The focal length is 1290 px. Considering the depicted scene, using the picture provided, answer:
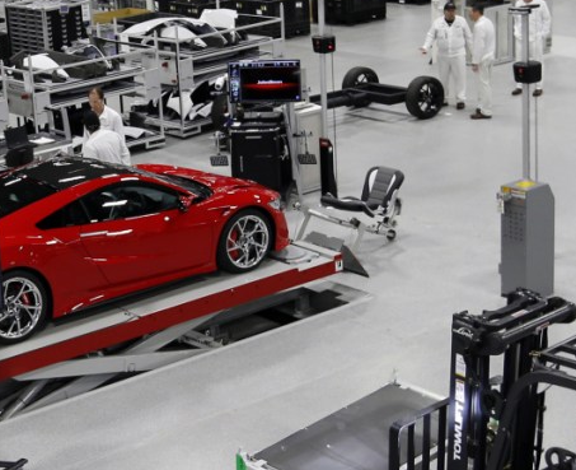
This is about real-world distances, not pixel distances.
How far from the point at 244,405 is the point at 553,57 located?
47.3ft

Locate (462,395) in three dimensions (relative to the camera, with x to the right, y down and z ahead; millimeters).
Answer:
(847, 783, 6367)

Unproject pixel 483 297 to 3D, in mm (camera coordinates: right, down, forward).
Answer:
(1718, 552, 11538)

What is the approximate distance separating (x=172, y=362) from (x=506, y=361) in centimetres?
437

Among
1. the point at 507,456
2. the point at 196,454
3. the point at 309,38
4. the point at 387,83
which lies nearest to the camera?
the point at 507,456

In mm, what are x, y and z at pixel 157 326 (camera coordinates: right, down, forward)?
(-1063, 744, 10409)

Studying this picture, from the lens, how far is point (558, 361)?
233 inches

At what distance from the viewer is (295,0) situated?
25696 millimetres

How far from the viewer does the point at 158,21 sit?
67.0 ft

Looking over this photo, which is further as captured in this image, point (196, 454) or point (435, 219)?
point (435, 219)

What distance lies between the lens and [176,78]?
1777 cm

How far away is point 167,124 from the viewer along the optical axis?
720 inches

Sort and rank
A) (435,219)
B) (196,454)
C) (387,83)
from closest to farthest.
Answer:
(196,454)
(435,219)
(387,83)

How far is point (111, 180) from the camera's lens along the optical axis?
1048 cm

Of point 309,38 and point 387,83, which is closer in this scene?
point 387,83

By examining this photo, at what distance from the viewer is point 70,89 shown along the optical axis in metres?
16.6

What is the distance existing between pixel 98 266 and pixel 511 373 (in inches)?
182

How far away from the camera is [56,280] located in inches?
397

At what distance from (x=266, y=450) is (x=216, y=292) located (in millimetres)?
3699

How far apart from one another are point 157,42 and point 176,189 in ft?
25.4

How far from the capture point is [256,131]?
1383cm

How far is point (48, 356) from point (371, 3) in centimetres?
1890
